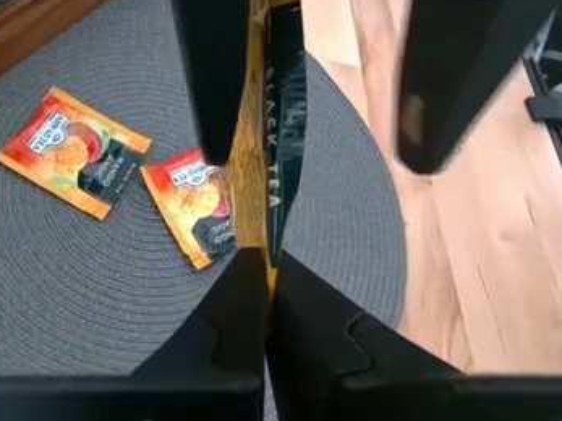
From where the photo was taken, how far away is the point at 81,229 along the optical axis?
1.001 ft

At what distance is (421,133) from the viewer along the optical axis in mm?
96

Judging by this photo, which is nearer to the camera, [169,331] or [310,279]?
[310,279]

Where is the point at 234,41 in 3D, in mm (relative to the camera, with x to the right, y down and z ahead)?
(-7, -24, 72)

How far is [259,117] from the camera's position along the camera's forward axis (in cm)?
10.3

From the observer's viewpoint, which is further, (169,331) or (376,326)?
(169,331)

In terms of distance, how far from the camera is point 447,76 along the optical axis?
0.090 m

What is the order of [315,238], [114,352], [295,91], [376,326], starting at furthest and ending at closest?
[315,238], [114,352], [295,91], [376,326]

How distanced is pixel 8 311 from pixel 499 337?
0.327 metres

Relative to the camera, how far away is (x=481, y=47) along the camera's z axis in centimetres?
8.4

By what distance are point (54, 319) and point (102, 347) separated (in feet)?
0.101

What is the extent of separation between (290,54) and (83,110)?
10.73 inches

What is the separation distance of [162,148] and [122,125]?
0.032 metres

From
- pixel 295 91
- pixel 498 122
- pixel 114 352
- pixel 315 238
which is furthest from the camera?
pixel 498 122

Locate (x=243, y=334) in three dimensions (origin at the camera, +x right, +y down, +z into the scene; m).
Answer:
(-0.005, 0.016, 0.070)

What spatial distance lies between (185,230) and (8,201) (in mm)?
108

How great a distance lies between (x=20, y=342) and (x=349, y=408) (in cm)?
25.9

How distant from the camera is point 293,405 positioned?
81mm

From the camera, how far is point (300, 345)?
7.6 cm

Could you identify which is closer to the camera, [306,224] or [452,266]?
[306,224]

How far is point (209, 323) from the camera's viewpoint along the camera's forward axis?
0.073 m

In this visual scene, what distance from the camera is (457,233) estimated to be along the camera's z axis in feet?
1.385

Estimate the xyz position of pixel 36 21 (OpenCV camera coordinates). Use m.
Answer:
(-0.161, -0.125, 0.323)
